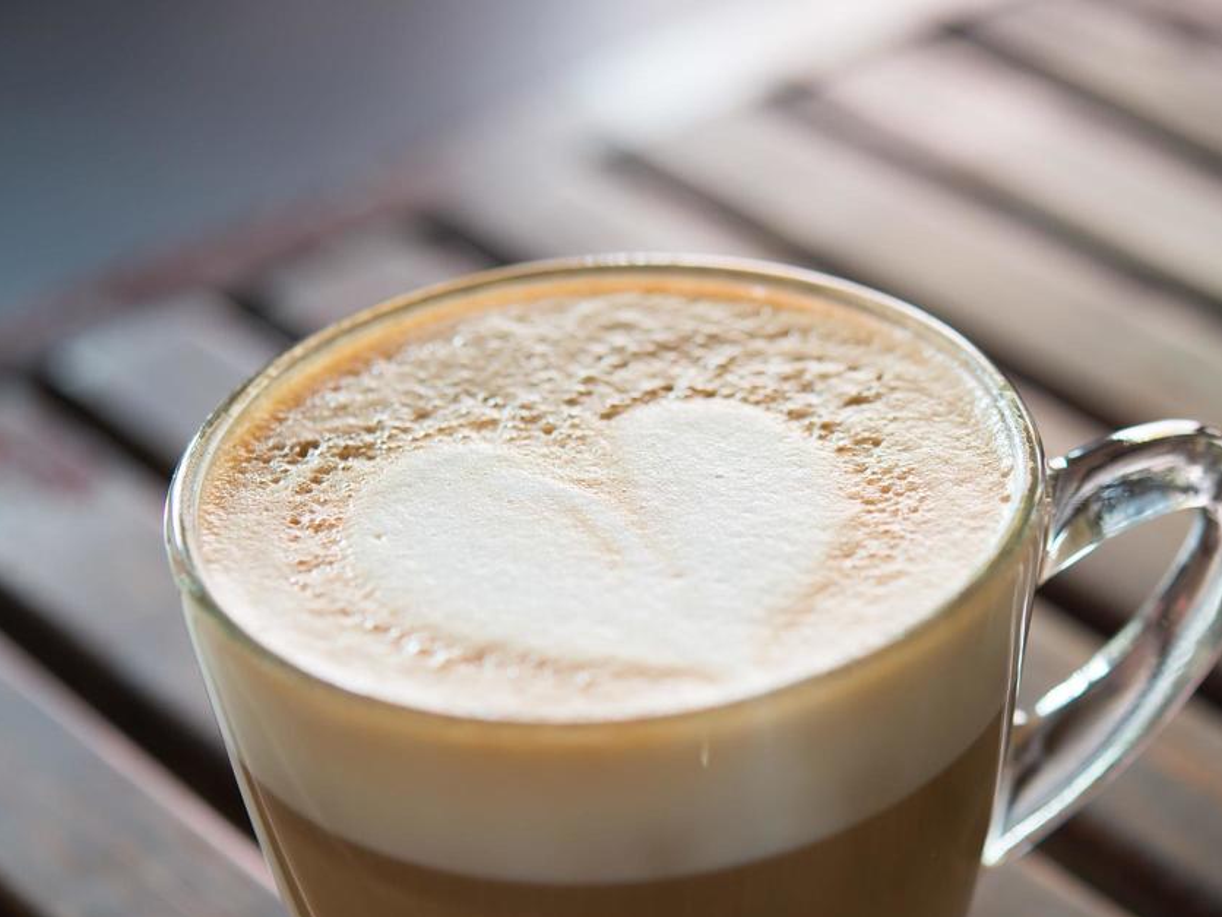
What's the camera's distance to the cappuccino seen at 623,686? In millimetres, please. Answer in a sentence.
Relative to the camera, the cappuccino seen at 623,686 sits at a depth of 310 millimeters.
Give me a length estimate for the cup rim seen at 569,266. In millimetres, please. Answer in a sentence.
End to end, the cup rim seen at 569,266 spans about 91 millimeters.
Farther one, the clear glass mug seen at 706,834 or the cup rim seen at 569,266? Answer in a sentence.
Of the clear glass mug seen at 706,834 and the cup rim seen at 569,266, the more distant from the viewpoint is the cup rim.
